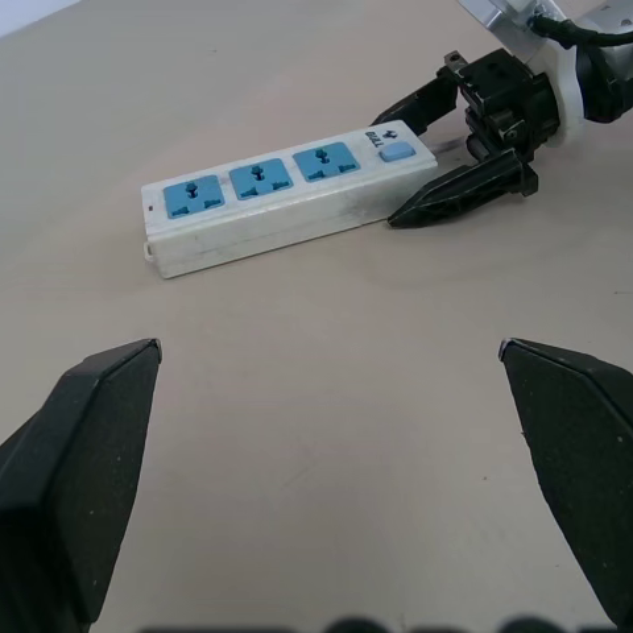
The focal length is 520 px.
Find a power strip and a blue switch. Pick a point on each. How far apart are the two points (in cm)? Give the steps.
Power strip: at (240, 210), depth ~ 29.4 cm
Blue switch: at (401, 150), depth ~ 30.7 cm
Gap across the image ~ 10.2 cm
Depth gap = 30.7 - 29.4 = 1.3 cm
Distance = sqrt(gap across the image**2 + depth gap**2) = sqrt(10.2**2 + 1.3**2) = 10.3 cm
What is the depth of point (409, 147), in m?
0.309
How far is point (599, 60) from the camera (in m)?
0.268
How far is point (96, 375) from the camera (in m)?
0.077
